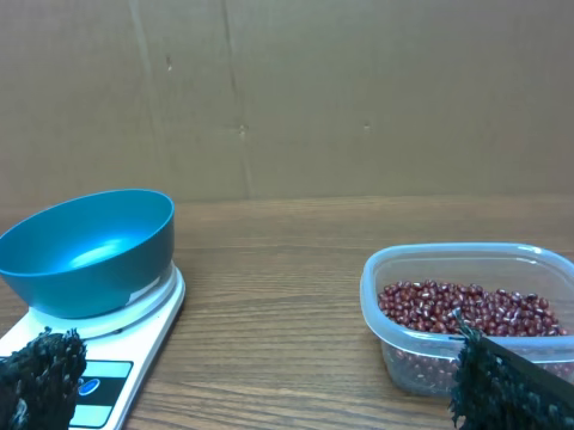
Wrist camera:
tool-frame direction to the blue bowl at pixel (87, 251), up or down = down
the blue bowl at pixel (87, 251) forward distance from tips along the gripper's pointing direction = 306 mm
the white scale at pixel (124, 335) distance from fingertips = 290 mm
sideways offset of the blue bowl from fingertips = left 213 mm
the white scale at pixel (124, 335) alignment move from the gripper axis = left 134 mm, down 169 mm
